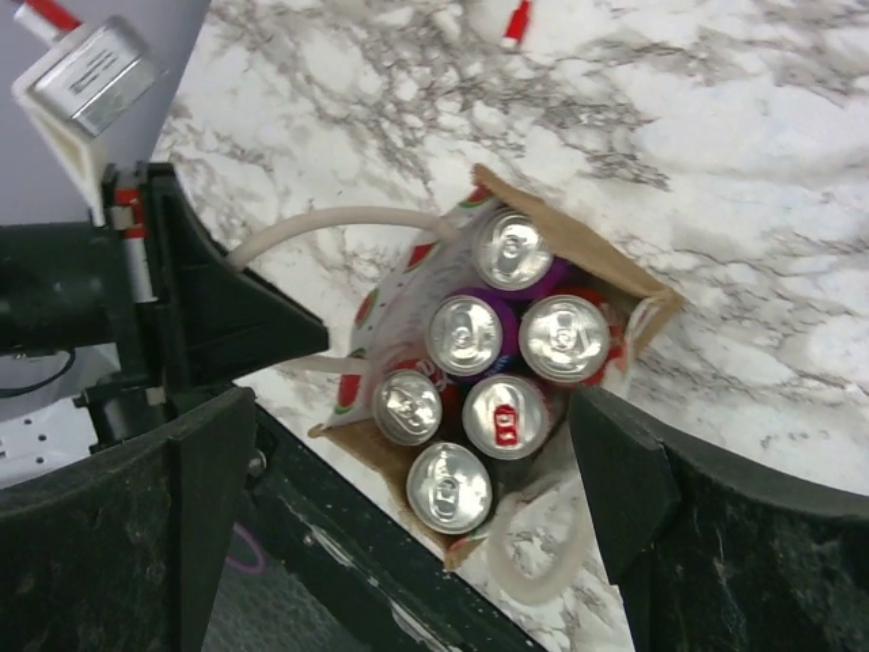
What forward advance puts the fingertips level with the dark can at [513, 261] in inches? The dark can at [513, 261] lies ahead of the gripper tips, along the gripper axis, by 6.7 inches.
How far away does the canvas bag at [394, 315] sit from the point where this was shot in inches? Measured from the camera, the canvas bag is 15.0 inches away.
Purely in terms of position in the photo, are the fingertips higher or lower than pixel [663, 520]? The fingertips are higher in the photo.
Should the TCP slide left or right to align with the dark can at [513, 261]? With the gripper as reference, the dark can at [513, 261] sits to the right.
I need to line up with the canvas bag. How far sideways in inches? The lateral offset of the canvas bag from the gripper fingertips is 0.8 inches to the left.
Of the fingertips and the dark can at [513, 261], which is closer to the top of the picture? The dark can at [513, 261] is nearer the top of the picture than the fingertips.
